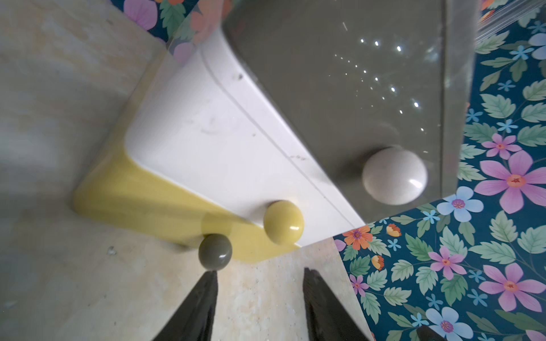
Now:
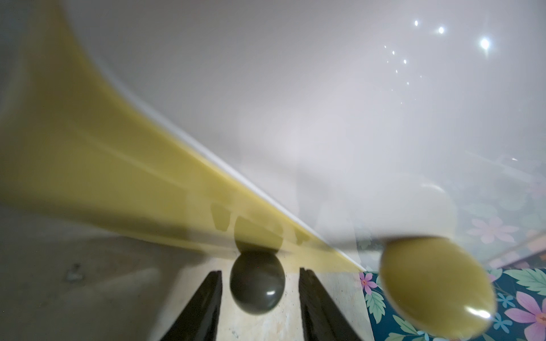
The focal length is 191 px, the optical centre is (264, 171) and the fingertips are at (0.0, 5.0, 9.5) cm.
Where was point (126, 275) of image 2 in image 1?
[137, 254]
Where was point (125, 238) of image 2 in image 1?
[135, 234]
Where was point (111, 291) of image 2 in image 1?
[130, 262]
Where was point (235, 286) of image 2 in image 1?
[201, 255]
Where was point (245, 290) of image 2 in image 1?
[206, 256]
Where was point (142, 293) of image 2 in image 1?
[146, 265]
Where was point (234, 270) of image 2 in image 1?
[200, 246]
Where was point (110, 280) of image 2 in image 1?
[129, 255]
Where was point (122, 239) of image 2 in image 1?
[133, 234]
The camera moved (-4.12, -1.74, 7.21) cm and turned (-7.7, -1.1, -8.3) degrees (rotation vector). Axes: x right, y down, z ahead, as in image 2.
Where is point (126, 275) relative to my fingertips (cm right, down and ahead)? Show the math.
In image 1: (137, 254)
Lens distortion: small
Without the rotation = (137, 254) rotated by (7.7, 1.1, 8.3) degrees = (139, 207)
Parallax in y = 207 - 275 = -68 px
Pixels from centre = 207 - 171 = 36 px
Depth = (focal length · move down - pixels from centre · move ahead) / parallax = (191 · (-1.74) - 36 · 7.21) / (-68) = (-332.34 - 259.56) / (-68) = -591.9 / (-68) = 8.7 cm
Right of the camera ≈ -6.3 cm
Down from the camera ≈ 4.5 cm
From the fingertips = (right, down, depth) - fingertips = (-6.3, 4.5, 8.7) - (0.0, 5.0, 9.5) = (-6.3, -0.5, -0.8) cm
Would the fingertips close on that exact spot? no
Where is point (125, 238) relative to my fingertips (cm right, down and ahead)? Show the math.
In image 1: (135, 234)
Lens distortion: small
Without the rotation = (135, 234) rotated by (7.7, 1.1, 8.3) degrees = (138, 188)
Parallax in y = 188 - 238 = -50 px
Pixels from centre = 188 - 171 = 17 px
Depth = (focal length · move down - pixels from centre · move ahead) / parallax = (191 · (-1.74) - 17 · 7.21) / (-50) = (-332.34 - 122.57) / (-50) = -454.91 / (-50) = 9.1 cm
Right of the camera ≈ -6.6 cm
Down from the camera ≈ 3.0 cm
From the fingertips = (right, down, depth) - fingertips = (-6.6, 3.0, 9.1) - (0.0, 5.0, 9.5) = (-6.6, -2.0, -0.4) cm
Would the fingertips close on that exact spot? no
